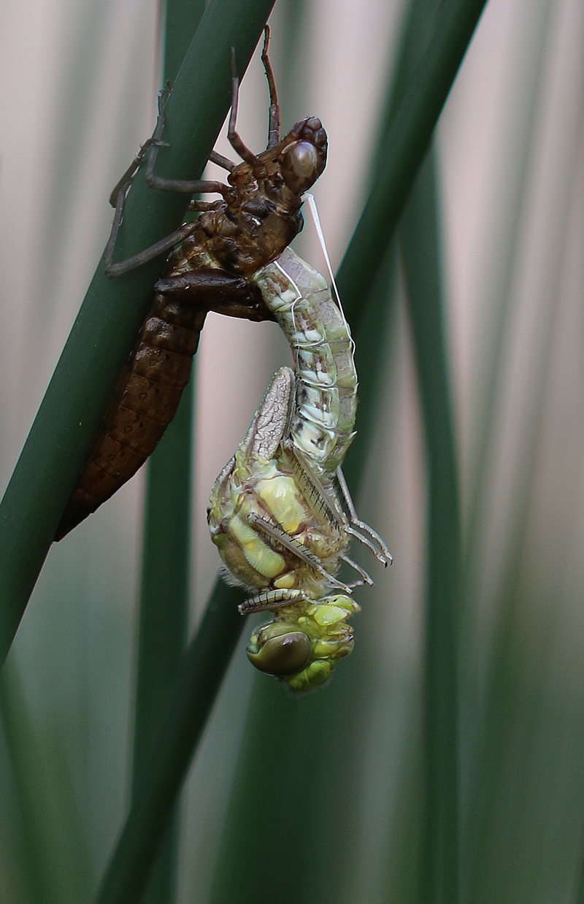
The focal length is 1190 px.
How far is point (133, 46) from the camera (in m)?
0.128
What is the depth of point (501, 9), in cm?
13.8
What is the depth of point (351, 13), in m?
0.137
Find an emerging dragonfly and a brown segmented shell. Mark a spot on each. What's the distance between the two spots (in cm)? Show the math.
Emerging dragonfly: pixel (298, 487), depth ≈ 10.5 cm
Brown segmented shell: pixel (185, 316), depth ≈ 10.6 cm
Gap across the image ≈ 1.8 cm
Depth gap = 10.6 - 10.5 = 0.1 cm
Distance = √(gap across the image² + depth gap²) = √(1.8² + 0.1²) = 1.8 cm
